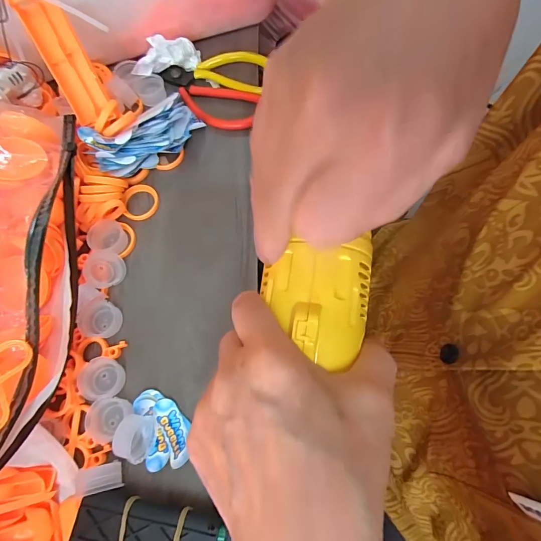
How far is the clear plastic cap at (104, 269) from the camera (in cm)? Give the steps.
Opposite edges: (82, 269), (126, 269)
True span ≈ 3.7 cm
Span in the image = 126 - 82 = 44 px
Focal length ≈ 330 px
Depth = focal length × true span / span in the image = 330 × 3.7 / 44 = 27.8 cm
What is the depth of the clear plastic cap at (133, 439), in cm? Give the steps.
Opposite edges: (133, 413), (133, 464)
True span ≈ 3.5 cm
Span in the image = 464 - 413 = 51 px
Depth = focal length × true span / span in the image = 330 × 3.5 / 51 = 22.6 cm
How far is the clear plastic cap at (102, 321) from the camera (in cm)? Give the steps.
Opposite edges: (77, 319), (122, 318)
True span ≈ 3.6 cm
Span in the image = √((122 - 77)² + (319 - 318)²) = 45 px
Depth = focal length × true span / span in the image = 330 × 3.6 / 45 = 26.4 cm
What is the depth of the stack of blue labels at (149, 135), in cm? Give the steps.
Opposite edges: (96, 163), (204, 123)
True span ≈ 10.7 cm
Span in the image = √((204 - 96)² + (163 - 123)²) = 115 px
Depth = focal length × true span / span in the image = 330 × 10.7 / 115 = 30.7 cm
